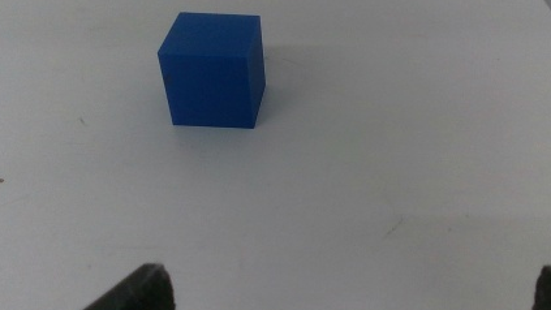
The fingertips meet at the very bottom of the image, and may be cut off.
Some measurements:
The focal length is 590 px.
Query: If the gripper moves 100 millimetres in the direction it points, is it still short of the blue cube at (x=210, y=69), or not?
Result: yes
Query: With a tolerance of 30 millimetres, is the gripper pointed at the blue cube at (x=210, y=69)?
Result: no
